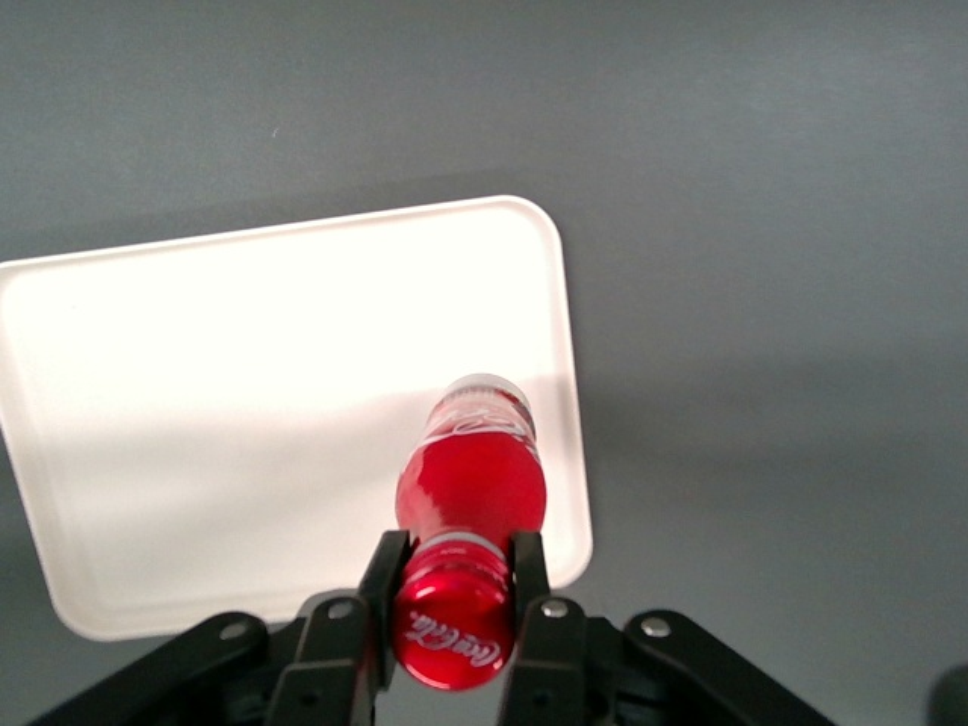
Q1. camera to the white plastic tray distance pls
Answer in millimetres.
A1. 399 mm

